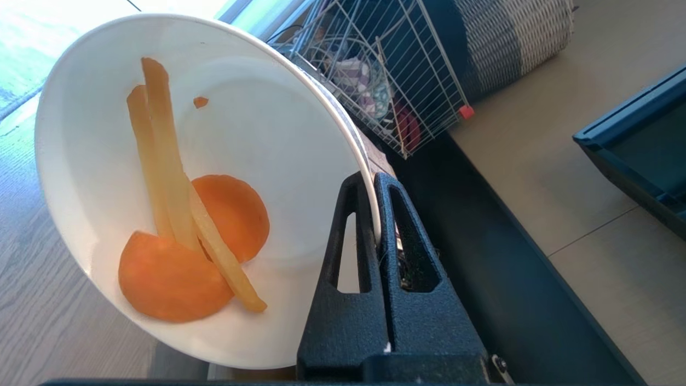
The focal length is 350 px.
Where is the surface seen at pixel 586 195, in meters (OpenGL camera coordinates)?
(0.532, -0.006, -0.763)

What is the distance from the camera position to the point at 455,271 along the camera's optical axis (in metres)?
0.898

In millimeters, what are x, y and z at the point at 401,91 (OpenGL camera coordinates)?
(149, 259, -900)

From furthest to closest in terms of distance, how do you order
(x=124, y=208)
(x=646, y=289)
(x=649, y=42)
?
(x=649, y=42) > (x=646, y=289) > (x=124, y=208)

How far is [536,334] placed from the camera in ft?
2.306

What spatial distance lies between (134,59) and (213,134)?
0.044 m

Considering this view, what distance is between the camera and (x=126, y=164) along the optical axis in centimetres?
14.0

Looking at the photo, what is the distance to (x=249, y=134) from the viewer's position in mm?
150

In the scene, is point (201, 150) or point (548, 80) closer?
point (201, 150)

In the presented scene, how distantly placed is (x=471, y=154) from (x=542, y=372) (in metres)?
0.567

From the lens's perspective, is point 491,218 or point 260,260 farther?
point 491,218

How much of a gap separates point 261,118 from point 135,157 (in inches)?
2.09

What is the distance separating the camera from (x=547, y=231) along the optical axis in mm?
788

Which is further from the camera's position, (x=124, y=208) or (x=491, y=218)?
(x=491, y=218)

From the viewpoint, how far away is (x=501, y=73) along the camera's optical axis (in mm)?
920

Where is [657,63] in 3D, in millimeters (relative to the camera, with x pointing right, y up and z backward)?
(707, 292, -785)

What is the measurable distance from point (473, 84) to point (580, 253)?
479 millimetres

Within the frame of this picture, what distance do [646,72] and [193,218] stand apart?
102.9 centimetres

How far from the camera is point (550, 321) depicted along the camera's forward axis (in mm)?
699

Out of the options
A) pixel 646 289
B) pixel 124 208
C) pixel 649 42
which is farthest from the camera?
pixel 649 42

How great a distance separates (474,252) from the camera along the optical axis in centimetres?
90.8

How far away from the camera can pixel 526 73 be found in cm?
100.4

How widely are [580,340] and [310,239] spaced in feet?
2.353
